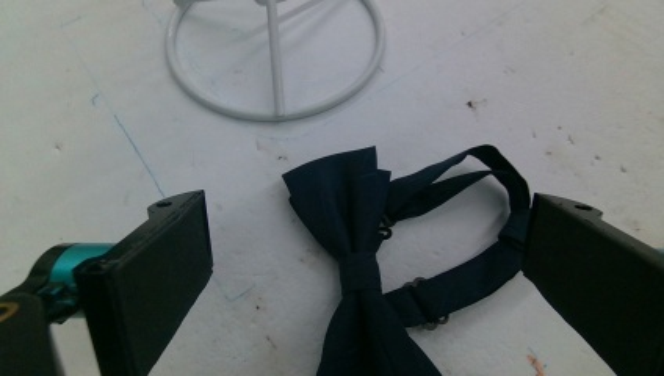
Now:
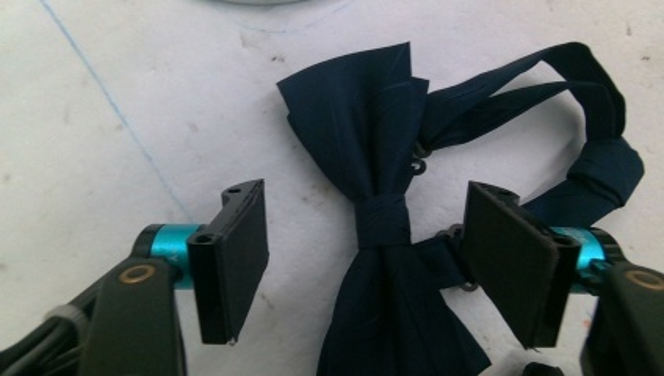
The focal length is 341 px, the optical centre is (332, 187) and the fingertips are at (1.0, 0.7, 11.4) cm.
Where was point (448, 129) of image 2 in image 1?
[407, 205]
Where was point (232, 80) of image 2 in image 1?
[249, 173]
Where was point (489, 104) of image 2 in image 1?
[436, 187]
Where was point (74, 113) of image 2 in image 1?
[131, 198]
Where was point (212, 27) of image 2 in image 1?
[236, 136]
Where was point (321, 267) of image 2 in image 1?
[314, 313]
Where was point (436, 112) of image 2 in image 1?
[396, 193]
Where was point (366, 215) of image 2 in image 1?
[347, 268]
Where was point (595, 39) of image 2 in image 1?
[511, 141]
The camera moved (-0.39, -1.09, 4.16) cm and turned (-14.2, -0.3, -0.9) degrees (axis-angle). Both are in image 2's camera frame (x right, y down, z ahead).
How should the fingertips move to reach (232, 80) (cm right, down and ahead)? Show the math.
Same point in image 1: (249, 173)
Lens distortion: small
Without the rotation = (249, 173) rotated by (14.2, 0.3, 0.9) degrees = (248, 84)
Shift in x = 248 - 232 = 16 px
Pixels from centre = 248 - 332 = -84 px
Depth = (focal length · move right - pixels from centre · move ahead) / shift = (341 · (-0.39) - (-84) · 4.16) / 16 = (-132.99 - (-349.44)) / 16 = 216.45 / 16 = 13.5 cm
Right of the camera = (x - centre x) · depth / focal length = (232 - 332) · 13.5 / 341 = -4.0 cm
Down from the camera = (y - centre y) · depth / focal length = (80 - 187) · 13.5 / 341 = -4.2 cm
Offset = (right, down, depth) - fingertips = (-4.0, -4.2, 13.5) - (1.0, 0.7, 11.4) = (-5.0, -4.9, 2.1) cm
If I closed now, would that point be between the fingertips? no
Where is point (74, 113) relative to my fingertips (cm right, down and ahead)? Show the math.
Same point in image 1: (131, 198)
Lens distortion: small
Without the rotation = (131, 198) rotated by (14.2, 0.3, 0.9) degrees = (129, 109)
Shift in x = 129 - 74 = 55 px
Pixels from centre = 129 - 332 = -203 px
Depth = (focal length · move right - pixels from centre · move ahead) / shift = (341 · (-0.39) - (-203) · 4.16) / 55 = (-132.99 - (-844.48)) / 55 = 711.49 / 55 = 12.9 cm
Right of the camera = (x - centre x) · depth / focal length = (74 - 332) · 12.9 / 341 = -9.8 cm
Down from the camera = (y - centre y) · depth / focal length = (113 - 187) · 12.9 / 341 = -2.8 cm
Offset = (right, down, depth) - fingertips = (-9.8, -2.8, 12.9) - (1.0, 0.7, 11.4) = (-10.8, -3.5, 1.5) cm
If I closed now, would that point be between the fingertips? no
